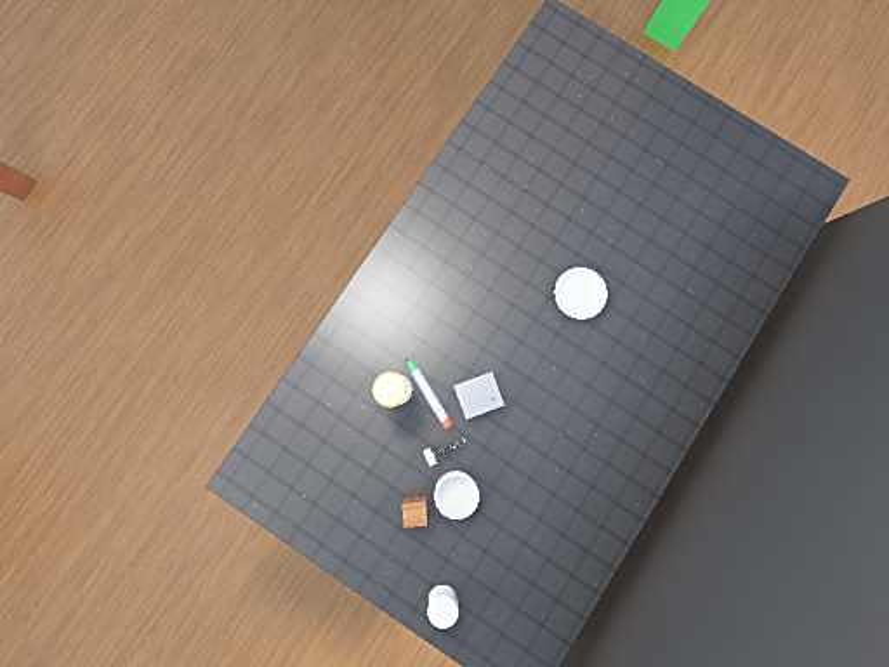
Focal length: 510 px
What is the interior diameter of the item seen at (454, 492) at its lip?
roughly 2.6 inches
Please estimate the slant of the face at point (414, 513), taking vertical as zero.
roughly 90 deg
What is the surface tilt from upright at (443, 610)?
roughly 89 deg
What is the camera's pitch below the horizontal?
roughly 84 deg
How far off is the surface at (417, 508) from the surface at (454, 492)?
roughly 2.9 inches
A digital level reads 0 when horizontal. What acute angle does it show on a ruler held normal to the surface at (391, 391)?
roughly 89 deg
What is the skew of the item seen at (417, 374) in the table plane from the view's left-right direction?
roughly 58 deg
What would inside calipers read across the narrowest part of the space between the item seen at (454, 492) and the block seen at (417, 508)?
roughly 0.6 inches
